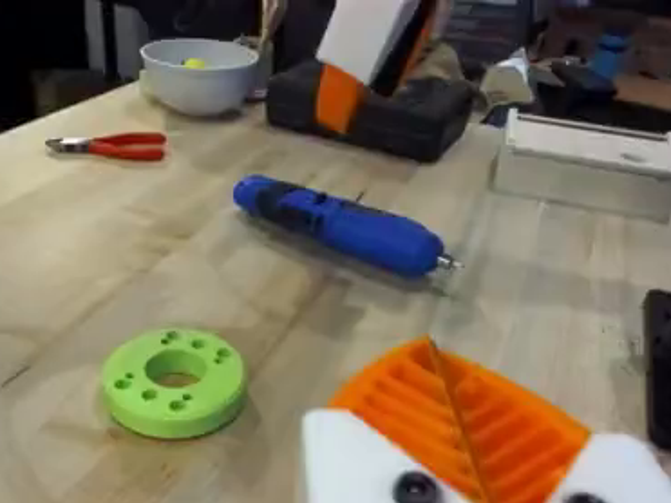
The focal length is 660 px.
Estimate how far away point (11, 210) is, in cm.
61.5
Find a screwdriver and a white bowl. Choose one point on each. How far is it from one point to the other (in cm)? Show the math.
Screwdriver: at (362, 232), depth ≈ 55.3 cm
White bowl: at (201, 91), depth ≈ 81.8 cm
Difference across the image ≈ 27.0 cm
Depth difference = 81.8 - 55.3 = 26.5 cm
Total distance = √(difference across the image² + depth difference²) = √(27.0² + 26.5²) = 37.8 cm
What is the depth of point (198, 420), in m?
0.380
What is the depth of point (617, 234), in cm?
65.8
